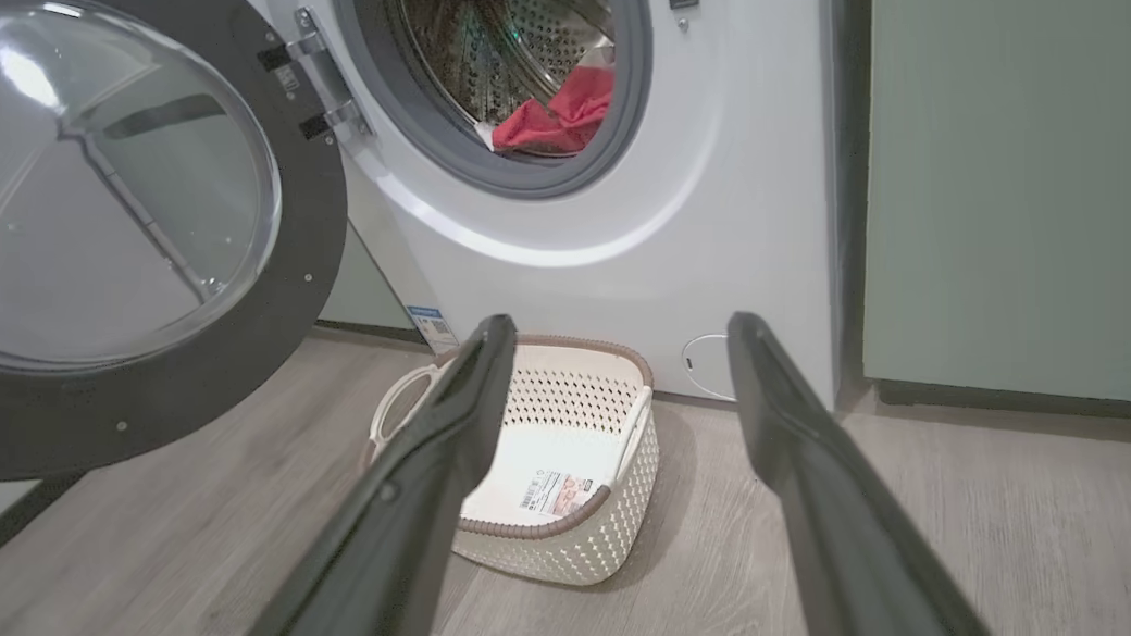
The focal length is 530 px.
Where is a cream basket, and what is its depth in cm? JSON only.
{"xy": [576, 444], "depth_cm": 72.1}
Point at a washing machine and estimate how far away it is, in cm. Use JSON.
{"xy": [213, 96], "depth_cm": 50.0}
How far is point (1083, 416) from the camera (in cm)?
59.1
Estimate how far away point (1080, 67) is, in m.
0.351
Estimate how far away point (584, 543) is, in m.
0.491
